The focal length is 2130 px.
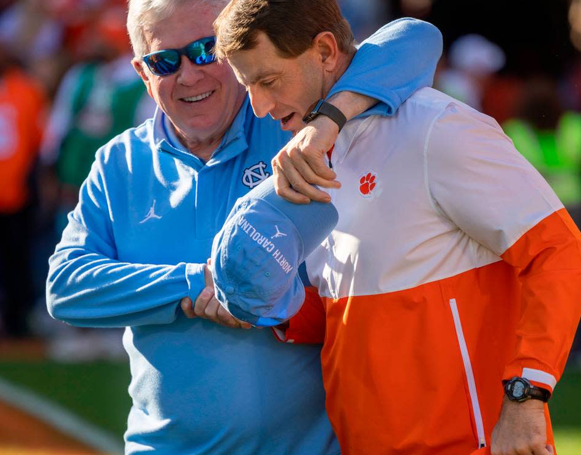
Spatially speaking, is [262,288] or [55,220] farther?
[55,220]

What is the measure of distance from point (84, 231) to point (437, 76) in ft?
46.9

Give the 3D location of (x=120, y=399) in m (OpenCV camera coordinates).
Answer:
(-1.26, 1.27, 15.74)

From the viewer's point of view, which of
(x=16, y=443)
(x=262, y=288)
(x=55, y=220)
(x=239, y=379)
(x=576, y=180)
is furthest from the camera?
(x=55, y=220)

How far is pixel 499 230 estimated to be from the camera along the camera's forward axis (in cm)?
499

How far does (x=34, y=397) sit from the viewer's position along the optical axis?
627 inches

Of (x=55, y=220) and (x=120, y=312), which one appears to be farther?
(x=55, y=220)

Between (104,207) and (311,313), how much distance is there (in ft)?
2.74

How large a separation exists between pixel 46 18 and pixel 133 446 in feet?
61.7

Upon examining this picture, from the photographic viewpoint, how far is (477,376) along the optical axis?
5.25 meters

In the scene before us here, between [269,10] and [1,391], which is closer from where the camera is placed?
[269,10]

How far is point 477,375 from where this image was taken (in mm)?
5253

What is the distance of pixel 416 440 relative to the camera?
205 inches

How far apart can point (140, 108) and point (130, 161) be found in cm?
1089

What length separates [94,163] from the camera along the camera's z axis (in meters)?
6.61

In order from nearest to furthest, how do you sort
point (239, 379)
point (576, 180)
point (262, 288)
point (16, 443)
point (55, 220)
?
point (262, 288), point (239, 379), point (16, 443), point (576, 180), point (55, 220)

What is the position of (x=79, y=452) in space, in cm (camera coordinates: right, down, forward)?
(-132, 140, 1334)

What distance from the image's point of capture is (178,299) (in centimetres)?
573

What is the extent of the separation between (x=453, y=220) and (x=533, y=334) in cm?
41

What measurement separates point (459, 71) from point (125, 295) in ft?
50.9

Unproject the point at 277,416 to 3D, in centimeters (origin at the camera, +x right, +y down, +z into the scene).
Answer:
(-4, 53, 599)

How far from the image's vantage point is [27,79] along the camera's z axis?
20812 mm

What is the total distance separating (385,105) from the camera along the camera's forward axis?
532 cm
